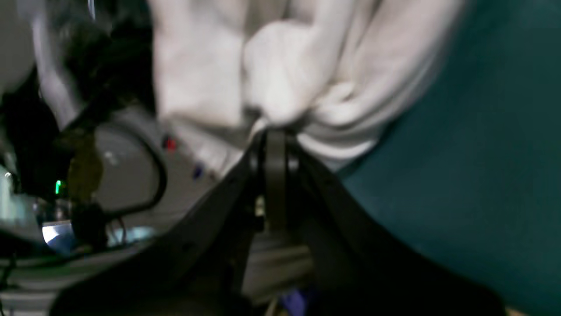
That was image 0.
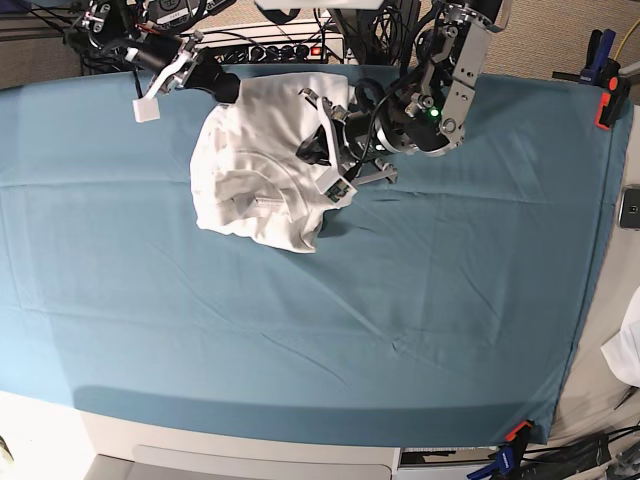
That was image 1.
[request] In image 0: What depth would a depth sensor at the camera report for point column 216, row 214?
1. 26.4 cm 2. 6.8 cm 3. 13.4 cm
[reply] 2. 6.8 cm
